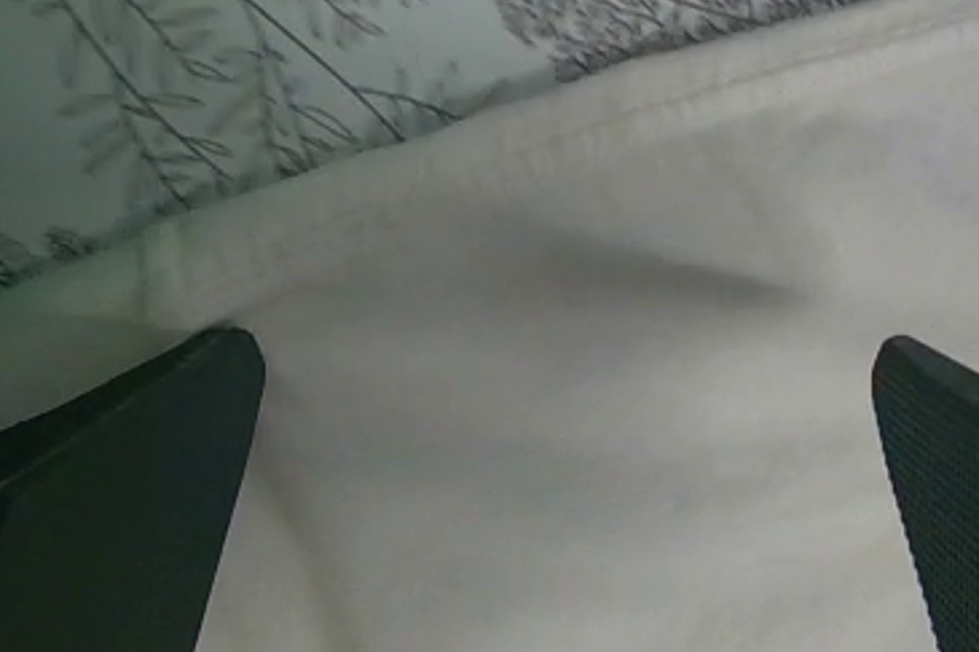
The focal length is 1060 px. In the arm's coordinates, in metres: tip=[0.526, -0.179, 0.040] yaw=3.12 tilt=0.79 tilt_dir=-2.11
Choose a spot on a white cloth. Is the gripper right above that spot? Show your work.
White cloth: at (567, 599)
Going straight down, the gripper lands at: (493, 317)
Offset right in the picture ≈ 0.013 m
Offset up in the picture ≈ -0.054 m
Picture right, in the arm's axes = (cos(yaw), sin(yaw)) = (cos(3.12), sin(3.12)) = (-1.000, 0.022)
Picture up, in the arm's axes = (-sin(yaw), cos(yaw)) = (-0.022, -1.000)
Move = offset right × picture right + offset up × picture up = 0.013 × (-1.000, 0.022) + (-0.054) × (-0.022, -1.000) = (-0.012, 0.054) m
Goal = tip + move = (0.526, -0.179) + (-0.012, 0.054) = (0.514, -0.125) m
Distance to move = √((-0.012)² + 0.054²) = 0.055 m
Lined up (within 0.02 m)? 0.055 ≥ 0.02, so no
